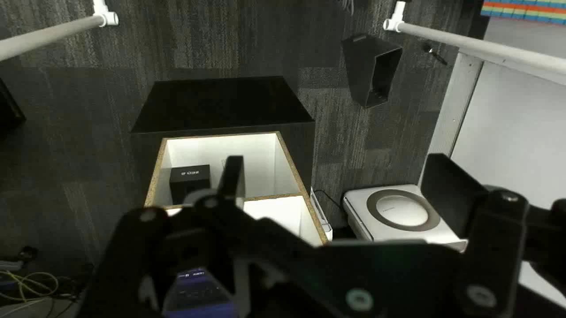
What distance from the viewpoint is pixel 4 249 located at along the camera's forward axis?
1.406 metres

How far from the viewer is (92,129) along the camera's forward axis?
1238mm

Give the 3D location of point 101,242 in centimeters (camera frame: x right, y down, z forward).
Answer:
(-83.8, 37.5, 148.1)

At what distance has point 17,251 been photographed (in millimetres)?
1421

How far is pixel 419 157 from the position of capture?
1.606m

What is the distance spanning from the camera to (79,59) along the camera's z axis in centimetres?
112.0

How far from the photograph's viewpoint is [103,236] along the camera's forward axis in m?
1.471

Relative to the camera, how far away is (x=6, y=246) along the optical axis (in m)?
1.400

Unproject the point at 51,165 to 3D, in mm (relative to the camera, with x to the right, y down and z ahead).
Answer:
(-914, 20, 1275)

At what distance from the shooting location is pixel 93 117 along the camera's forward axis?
3.996ft

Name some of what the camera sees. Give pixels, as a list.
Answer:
- air purifier [402, 209]
